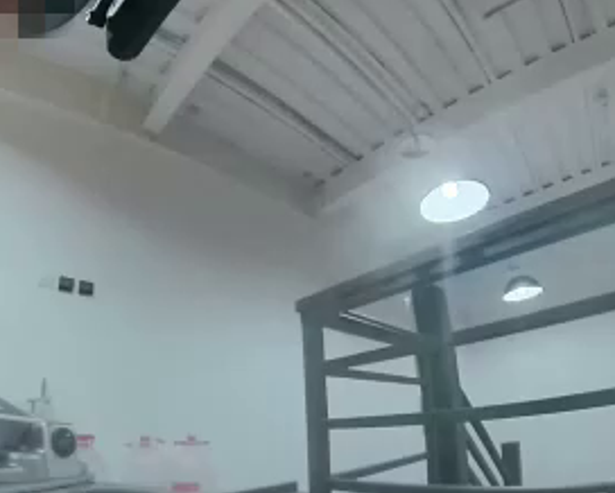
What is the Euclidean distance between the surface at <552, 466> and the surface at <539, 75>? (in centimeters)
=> 404.1 cm
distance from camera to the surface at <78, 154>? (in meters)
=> 2.237 m
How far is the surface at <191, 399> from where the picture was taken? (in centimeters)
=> 200.0 cm
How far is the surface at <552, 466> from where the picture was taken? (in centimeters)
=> 306.4 cm
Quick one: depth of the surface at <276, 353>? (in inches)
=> 106.0 in
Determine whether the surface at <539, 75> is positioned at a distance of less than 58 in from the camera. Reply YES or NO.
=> NO
